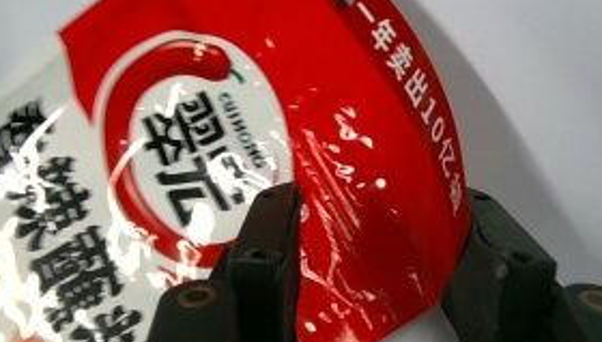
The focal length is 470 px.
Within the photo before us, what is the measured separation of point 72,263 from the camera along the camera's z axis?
0.150 m

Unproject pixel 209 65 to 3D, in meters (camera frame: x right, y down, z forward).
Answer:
(-0.029, -0.034, 0.154)

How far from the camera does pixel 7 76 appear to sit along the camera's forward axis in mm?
195

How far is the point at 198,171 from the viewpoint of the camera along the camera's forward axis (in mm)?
145

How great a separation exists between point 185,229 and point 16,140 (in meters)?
0.076

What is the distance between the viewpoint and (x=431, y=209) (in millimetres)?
111

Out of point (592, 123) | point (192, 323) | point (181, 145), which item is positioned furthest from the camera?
point (181, 145)

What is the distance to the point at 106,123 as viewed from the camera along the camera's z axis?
0.531 feet

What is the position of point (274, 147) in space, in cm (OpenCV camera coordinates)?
(-0.8, -0.7, 13.7)

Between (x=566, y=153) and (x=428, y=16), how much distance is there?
5.4 cm

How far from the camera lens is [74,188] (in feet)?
0.519

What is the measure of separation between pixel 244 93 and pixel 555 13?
9.0 cm

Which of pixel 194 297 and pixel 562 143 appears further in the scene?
pixel 562 143

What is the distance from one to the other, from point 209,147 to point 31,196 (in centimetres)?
6.7

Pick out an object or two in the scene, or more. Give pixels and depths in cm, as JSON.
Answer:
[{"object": "packet", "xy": [194, 173], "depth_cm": 14.5}]

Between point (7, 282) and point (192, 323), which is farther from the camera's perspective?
point (7, 282)

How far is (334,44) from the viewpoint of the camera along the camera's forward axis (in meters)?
0.133

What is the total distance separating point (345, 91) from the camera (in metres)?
0.129
